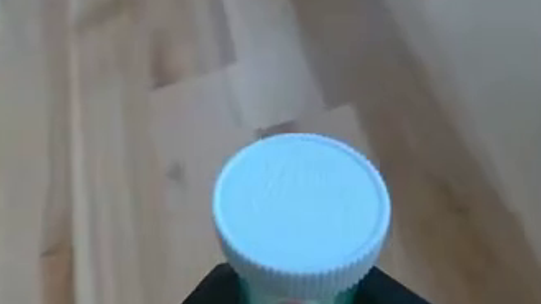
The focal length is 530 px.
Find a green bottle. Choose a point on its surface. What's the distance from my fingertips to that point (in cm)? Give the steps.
Where the fingertips would meet: at (297, 283), depth: about 10.9 cm
Green bottle: at (296, 265), depth: about 7.4 cm
Forward = object depth - fingertip depth = 7.4 - 10.9 = -3.5 cm
Right of the fingertips: about -0.3 cm
Down from the fingertips: about -0.8 cm
Distance = sqrt(forward^2 + right^2 + down^2) = sqrt((-3.5)^2 + (-0.3)^2 + (-0.8)^2) = 3.6 cm
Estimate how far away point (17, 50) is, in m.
0.295
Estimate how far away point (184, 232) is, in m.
0.221
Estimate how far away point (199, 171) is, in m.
0.232
